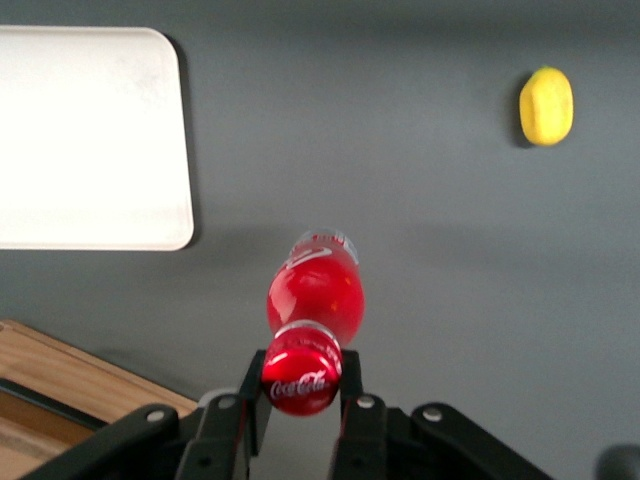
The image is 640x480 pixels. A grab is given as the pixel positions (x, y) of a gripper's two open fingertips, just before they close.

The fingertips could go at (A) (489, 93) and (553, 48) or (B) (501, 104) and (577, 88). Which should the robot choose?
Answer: B

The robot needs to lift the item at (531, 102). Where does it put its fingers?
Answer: [[503, 113], [575, 97]]

